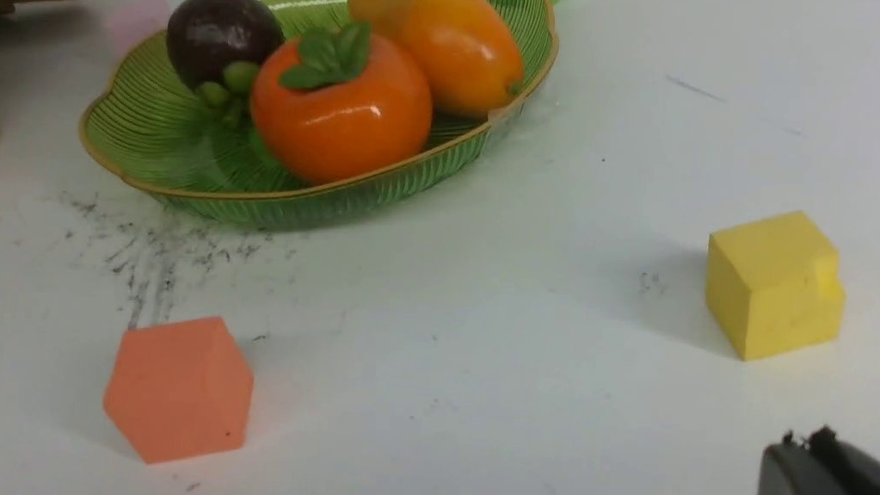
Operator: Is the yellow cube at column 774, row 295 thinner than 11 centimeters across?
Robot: yes
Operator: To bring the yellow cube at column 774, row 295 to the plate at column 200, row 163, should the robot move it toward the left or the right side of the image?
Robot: left
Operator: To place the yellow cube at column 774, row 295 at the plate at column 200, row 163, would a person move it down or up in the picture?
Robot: up
